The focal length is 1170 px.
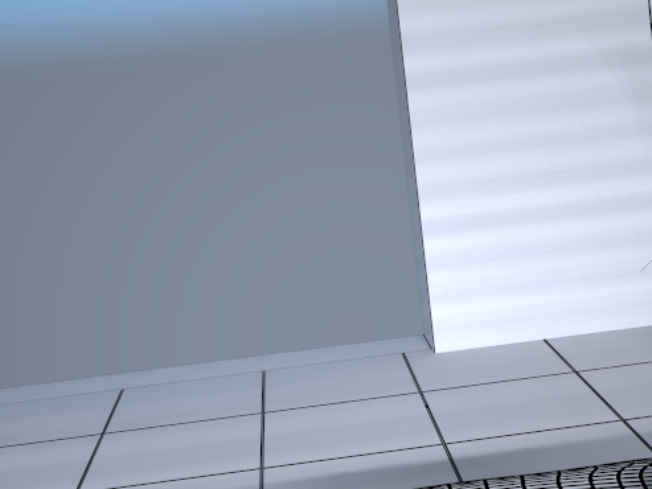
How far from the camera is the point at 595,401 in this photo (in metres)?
4.15

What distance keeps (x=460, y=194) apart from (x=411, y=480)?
1.62 m

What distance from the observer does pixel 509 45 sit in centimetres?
483

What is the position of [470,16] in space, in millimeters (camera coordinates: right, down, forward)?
(603, -953, 4803)

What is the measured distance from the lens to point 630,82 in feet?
16.0

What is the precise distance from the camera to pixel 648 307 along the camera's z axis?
5035 mm

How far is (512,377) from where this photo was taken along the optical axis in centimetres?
455

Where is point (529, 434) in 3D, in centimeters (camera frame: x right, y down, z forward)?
(67, 62, 390)

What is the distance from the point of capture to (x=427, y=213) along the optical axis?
4924mm

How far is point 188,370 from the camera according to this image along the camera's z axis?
17.2ft

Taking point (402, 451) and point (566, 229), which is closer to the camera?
point (402, 451)

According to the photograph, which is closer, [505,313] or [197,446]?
[197,446]

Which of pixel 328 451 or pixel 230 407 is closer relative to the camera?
pixel 328 451

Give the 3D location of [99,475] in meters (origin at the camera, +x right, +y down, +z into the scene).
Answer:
(-0.76, 0.77, 4.02)

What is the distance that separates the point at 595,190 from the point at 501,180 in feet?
1.34

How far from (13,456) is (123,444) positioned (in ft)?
1.31

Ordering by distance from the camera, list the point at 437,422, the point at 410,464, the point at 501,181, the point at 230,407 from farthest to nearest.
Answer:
1. the point at 501,181
2. the point at 230,407
3. the point at 437,422
4. the point at 410,464

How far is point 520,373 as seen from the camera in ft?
15.0

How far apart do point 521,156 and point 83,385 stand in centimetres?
215

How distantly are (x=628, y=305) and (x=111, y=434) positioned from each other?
2226 millimetres

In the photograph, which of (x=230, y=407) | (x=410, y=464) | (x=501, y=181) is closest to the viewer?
(x=410, y=464)

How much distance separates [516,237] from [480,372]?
641mm

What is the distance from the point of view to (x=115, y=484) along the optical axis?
3907 millimetres
